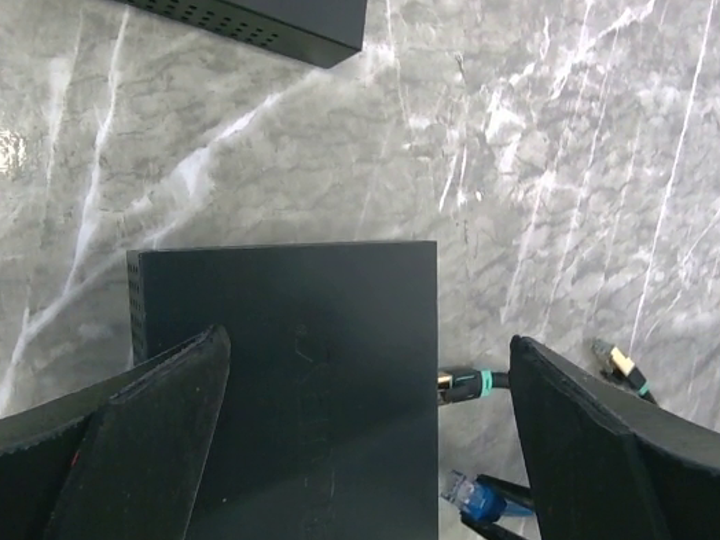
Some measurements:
I want to know how far the spot at <682, 363> is from the camera. I need it in inches. Format: JSON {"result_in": 13.0}
The spot at <212, 216> is how far from the camera, in inches? Format: JSON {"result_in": 7.0}
The spot at <261, 79> or the spot at <477, 460>: which one is farther away from the camera? Format: JSON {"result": "spot at <477, 460>"}
Does the spot at <443, 226> or the spot at <547, 422> sit farther from the camera? Format: JSON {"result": "spot at <443, 226>"}
From this vantage point, how far off is the spot at <634, 153>, in inches? Format: JSON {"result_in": 11.4}
